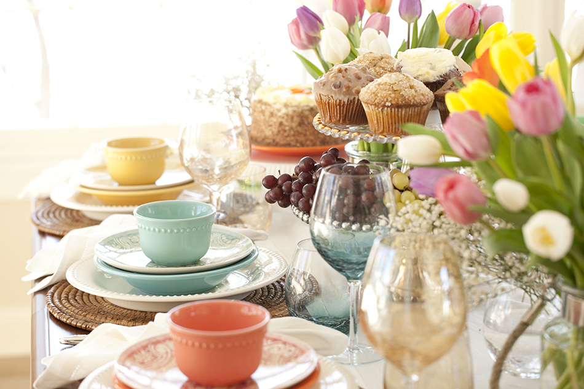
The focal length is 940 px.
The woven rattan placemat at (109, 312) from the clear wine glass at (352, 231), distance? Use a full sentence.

The woven rattan placemat at (109, 312) and the clear wine glass at (352, 231) are 0.347 meters apart.

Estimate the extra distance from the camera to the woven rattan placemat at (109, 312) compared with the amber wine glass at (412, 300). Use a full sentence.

The woven rattan placemat at (109, 312) is more remote from the camera than the amber wine glass at (412, 300) by 0.310 meters.

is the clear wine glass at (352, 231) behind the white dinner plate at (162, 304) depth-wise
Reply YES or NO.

NO

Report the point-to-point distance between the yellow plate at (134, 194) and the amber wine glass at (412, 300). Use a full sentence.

Measured in 3D, the distance from the yellow plate at (134, 194) to the amber wine glass at (412, 300) is 0.839 meters.

